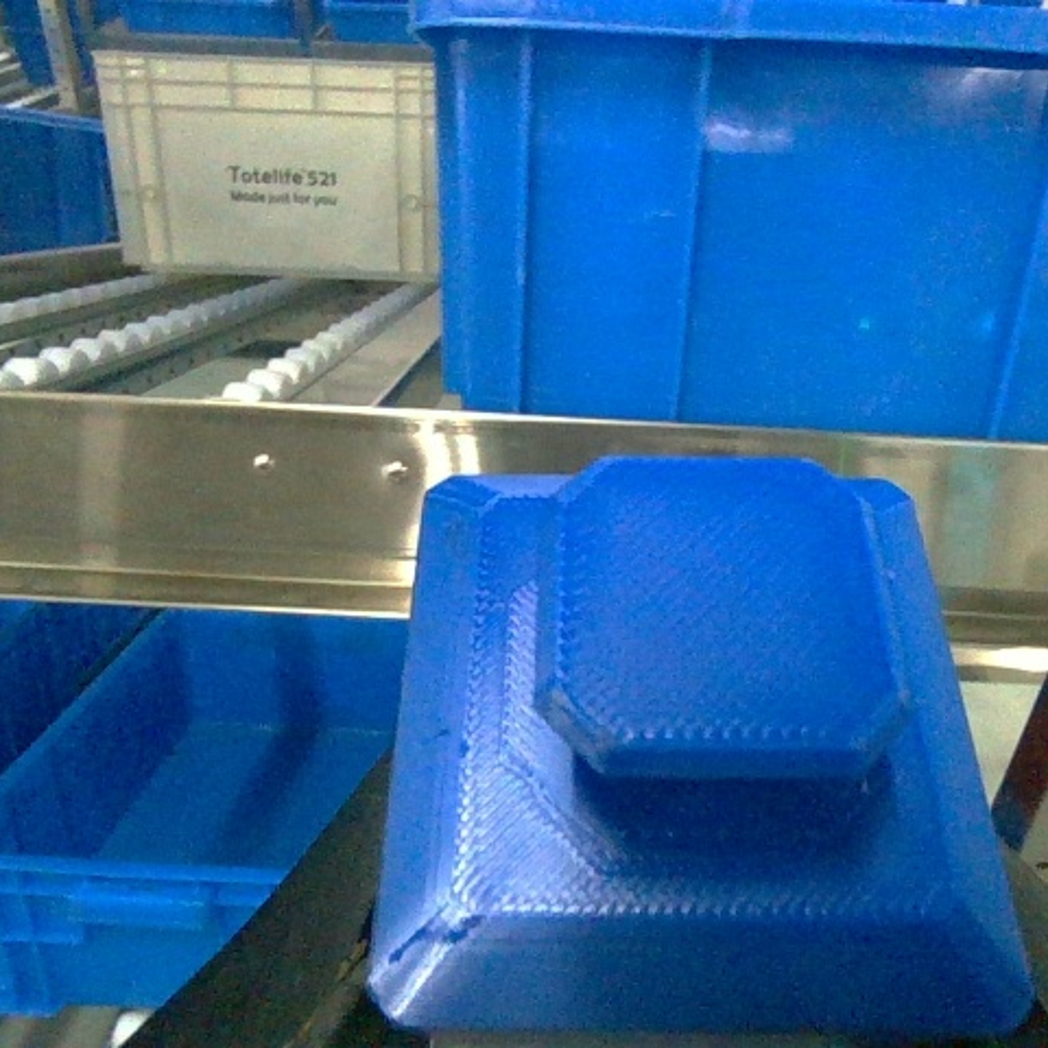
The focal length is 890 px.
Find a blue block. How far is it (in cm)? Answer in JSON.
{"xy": [760, 850], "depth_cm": 6.1}
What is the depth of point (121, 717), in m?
0.886
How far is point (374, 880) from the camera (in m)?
0.064
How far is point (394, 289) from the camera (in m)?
1.027
